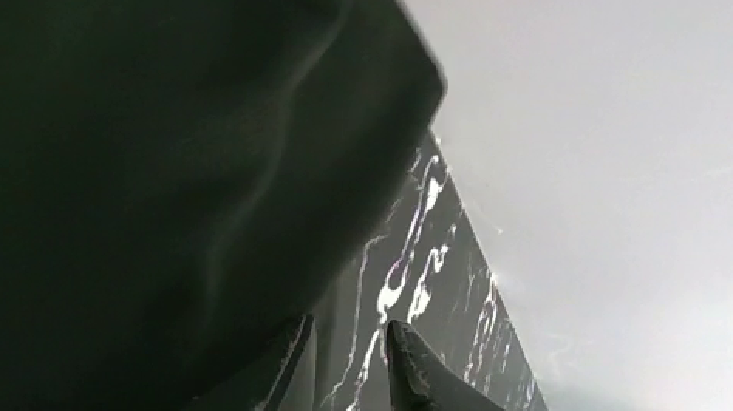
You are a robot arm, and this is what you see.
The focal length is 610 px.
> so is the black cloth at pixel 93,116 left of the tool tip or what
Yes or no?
yes
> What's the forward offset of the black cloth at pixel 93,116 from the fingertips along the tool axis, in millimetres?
9
